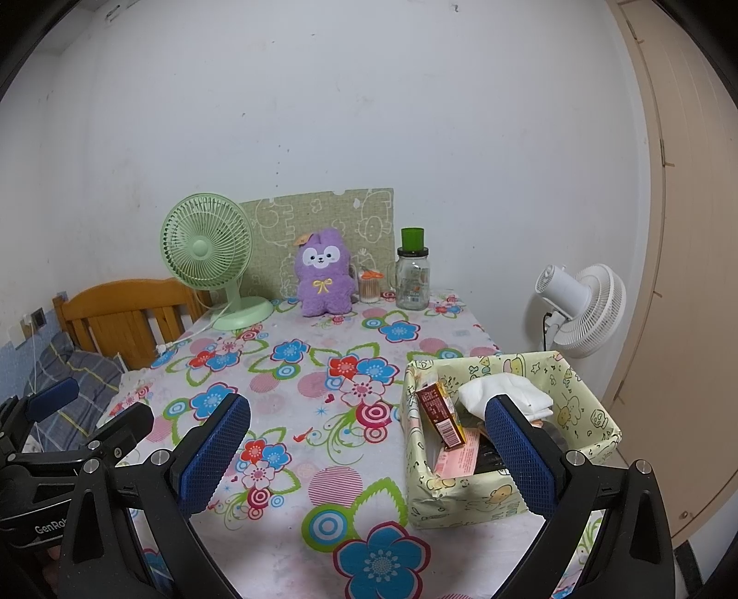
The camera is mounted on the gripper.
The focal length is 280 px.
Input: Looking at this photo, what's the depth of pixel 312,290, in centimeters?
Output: I'd estimate 64.7 centimeters.
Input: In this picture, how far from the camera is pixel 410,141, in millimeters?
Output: 631 millimeters or so.
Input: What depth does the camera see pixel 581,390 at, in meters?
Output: 0.231 meters, roughly.
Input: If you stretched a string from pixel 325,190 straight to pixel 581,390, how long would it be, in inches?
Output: It comes to 27.2 inches.
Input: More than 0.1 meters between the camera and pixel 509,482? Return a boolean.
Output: True
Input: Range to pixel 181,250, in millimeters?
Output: Around 499 millimeters.
